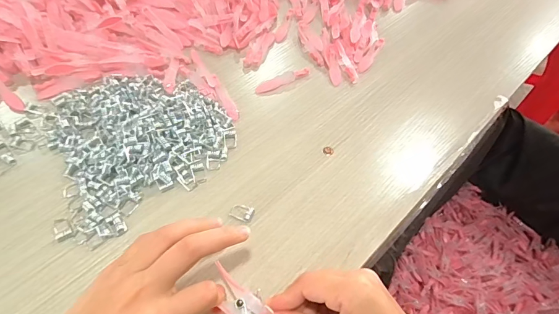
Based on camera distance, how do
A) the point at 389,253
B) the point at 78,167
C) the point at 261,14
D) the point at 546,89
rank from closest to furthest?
the point at 78,167 < the point at 261,14 < the point at 389,253 < the point at 546,89

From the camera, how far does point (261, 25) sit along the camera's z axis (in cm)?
52.9

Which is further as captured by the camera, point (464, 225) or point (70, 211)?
point (464, 225)

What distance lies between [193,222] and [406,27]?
46.3cm

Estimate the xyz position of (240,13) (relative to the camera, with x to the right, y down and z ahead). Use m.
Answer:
(-0.055, -0.204, 0.534)

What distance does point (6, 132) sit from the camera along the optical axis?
40.1 cm

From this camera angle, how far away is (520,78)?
0.530 meters

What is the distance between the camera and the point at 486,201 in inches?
44.01

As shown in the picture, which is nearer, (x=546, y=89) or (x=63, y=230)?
(x=63, y=230)

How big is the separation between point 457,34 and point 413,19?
71 mm

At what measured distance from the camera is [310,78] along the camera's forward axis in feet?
1.609

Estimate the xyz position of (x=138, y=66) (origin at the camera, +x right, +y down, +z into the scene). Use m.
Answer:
(-0.176, -0.113, 0.467)

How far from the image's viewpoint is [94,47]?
1.546 ft

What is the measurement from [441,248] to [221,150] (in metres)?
0.842

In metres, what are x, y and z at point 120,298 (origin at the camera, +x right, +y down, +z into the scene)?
(-0.106, 0.094, 0.248)

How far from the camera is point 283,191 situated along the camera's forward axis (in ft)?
1.265

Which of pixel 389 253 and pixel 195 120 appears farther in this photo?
pixel 389 253

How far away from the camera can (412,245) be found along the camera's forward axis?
3.437 ft

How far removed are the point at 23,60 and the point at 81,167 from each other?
0.597ft

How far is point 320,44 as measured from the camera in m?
0.517

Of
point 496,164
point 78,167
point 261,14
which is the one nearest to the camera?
point 78,167

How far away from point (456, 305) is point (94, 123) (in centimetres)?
91.5

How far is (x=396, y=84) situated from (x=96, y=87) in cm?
37.6
